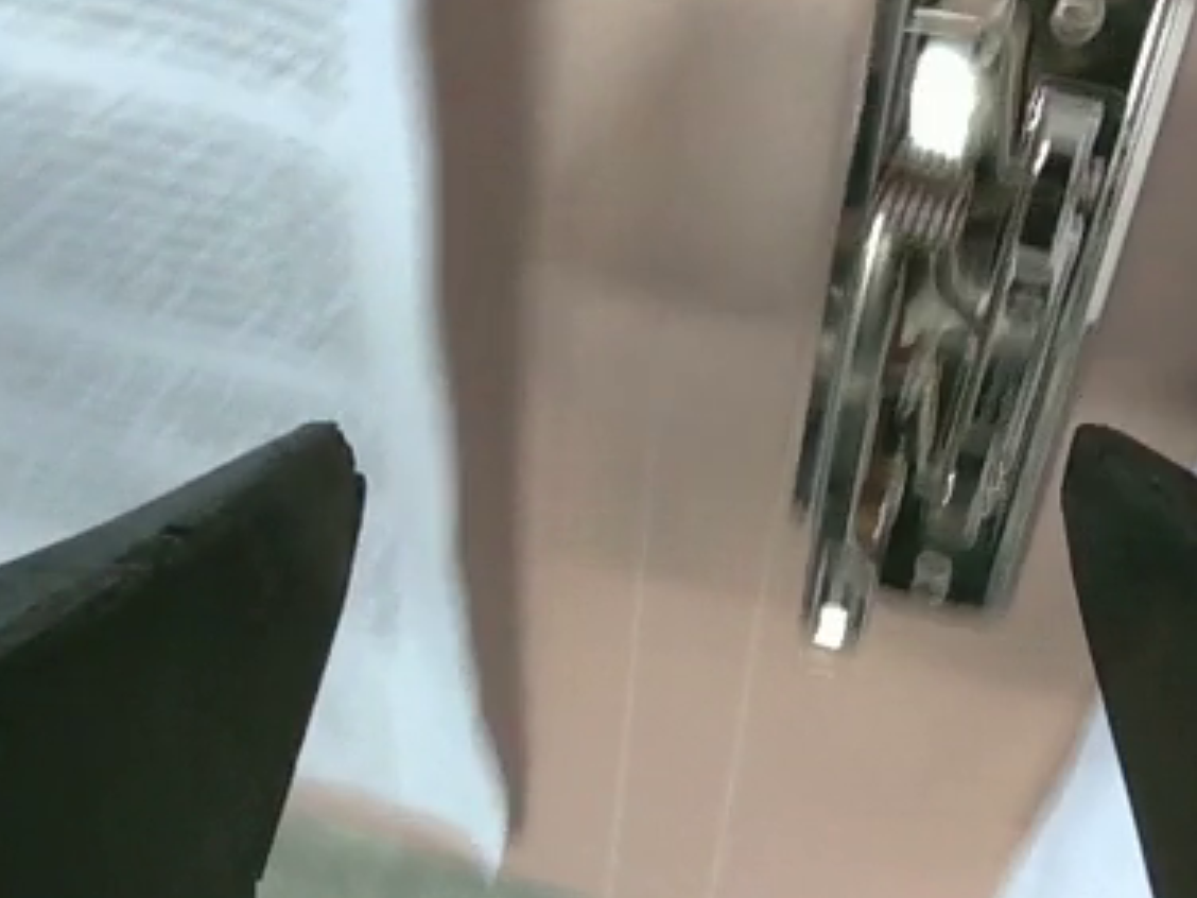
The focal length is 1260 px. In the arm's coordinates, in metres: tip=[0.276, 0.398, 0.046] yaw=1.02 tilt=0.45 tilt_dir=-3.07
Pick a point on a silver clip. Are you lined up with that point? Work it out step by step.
Silver clip: at (1026, 52)
Going straight down, the gripper lands at: (771, 339)
Gap right in the image ≈ 0.031 m
Gap up in the image ≈ 0.044 m
Image right, in the arm's axes = (cos(yaw), sin(yaw)) = (cos(1.02), sin(1.02)) = (0.523, 0.852)
Image up, in the arm's axes = (-sin(yaw), cos(yaw)) = (-0.852, 0.523)
Move = gap right × image right + gap up × image up = 0.031 × (0.523, 0.852) + 0.044 × (-0.852, 0.523) = (-0.021, 0.049) m
Target = tip + move = (0.276, 0.398) + (-0.021, 0.049) = (0.255, 0.447) m
Distance to move = √((-0.021)² + 0.049²) = 0.053 m
Lined up (within 0.02 m)? 0.053 ≥ 0.02, so no
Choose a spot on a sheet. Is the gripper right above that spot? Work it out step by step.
Sheet: at (71, 205)
Going straight down, the gripper lands at: (771, 339)
Gap right in the image ≈ -0.112 m
Gap up in the image ≈ 0.009 m
Image right, in the arm's axes = (cos(yaw), sin(yaw)) = (cos(1.02), sin(1.02)) = (0.523, 0.852)
Image up, in the arm's axes = (-sin(yaw), cos(yaw)) = (-0.852, 0.523)
Move = gap right × image right + gap up × image up = -0.112 × (0.523, 0.852) + 0.009 × (-0.852, 0.523) = (-0.066, -0.091) m
Target = tip + move = (0.276, 0.398) + (-0.066, -0.091) = (0.210, 0.307) m
Distance to move = √((-0.066)² + (-0.091)²) = 0.112 m
Lined up (within 0.02 m)? 0.112 ≥ 0.02, so no
